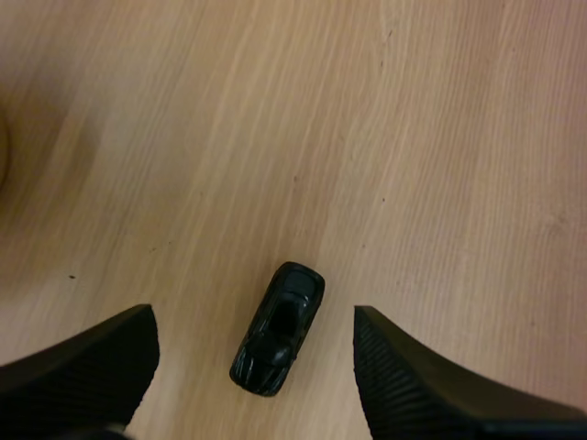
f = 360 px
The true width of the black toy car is 27 millimeters.
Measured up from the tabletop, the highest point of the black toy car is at 20 millimeters.
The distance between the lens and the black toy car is 174 millimeters.
